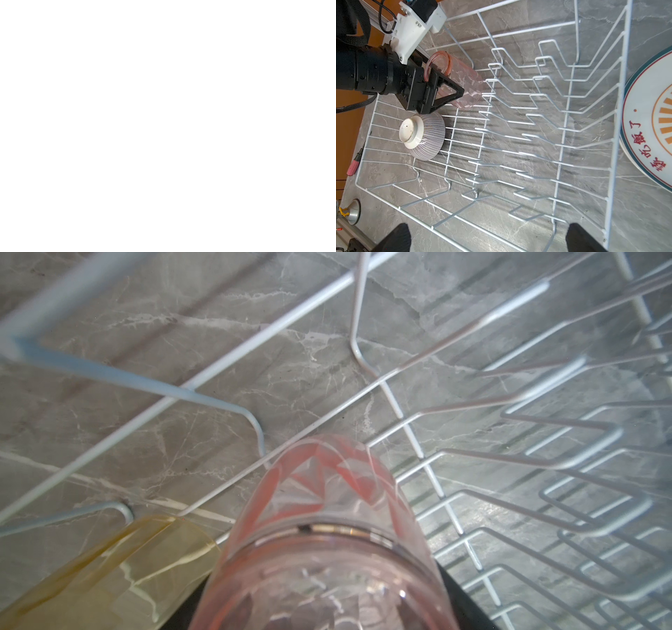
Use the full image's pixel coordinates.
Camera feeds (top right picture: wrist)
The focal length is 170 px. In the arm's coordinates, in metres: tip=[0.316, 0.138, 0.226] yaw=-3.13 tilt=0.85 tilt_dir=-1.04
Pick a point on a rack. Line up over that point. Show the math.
Rack: pixel (617, 125)
Where the gripper would land: (554, 197)
Gap right in the picture ≈ 0.081 m
Gap up in the picture ≈ 0.071 m
Picture right, in the arm's axes = (cos(yaw), sin(yaw)) = (cos(-3.13), sin(-3.13)) = (-1.000, -0.012)
Picture up, in the arm's axes = (-sin(yaw), cos(yaw)) = (0.012, -1.000)
Move = gap right · picture right + gap up · picture up = 0.081 · (-1.000, -0.012) + 0.071 · (0.012, -1.000) = (-0.080, -0.072) m
New position = tip + move = (0.316, 0.138) + (-0.080, -0.072) = (0.236, 0.066) m
Distance to move = √((-0.080)² + (-0.072)²) = 0.108 m
Lined up before the move (within 0.02 m)? 0.108 ≥ 0.02, so no
